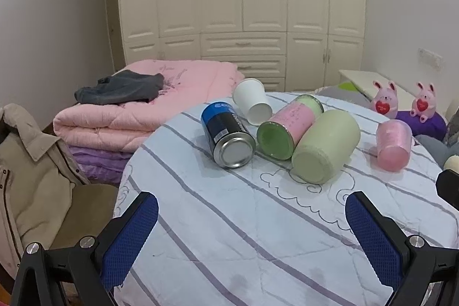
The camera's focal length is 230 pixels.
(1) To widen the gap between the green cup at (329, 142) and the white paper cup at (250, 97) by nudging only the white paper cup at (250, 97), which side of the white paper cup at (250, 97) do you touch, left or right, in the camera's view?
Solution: right
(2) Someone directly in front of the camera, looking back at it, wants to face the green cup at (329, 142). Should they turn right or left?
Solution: left
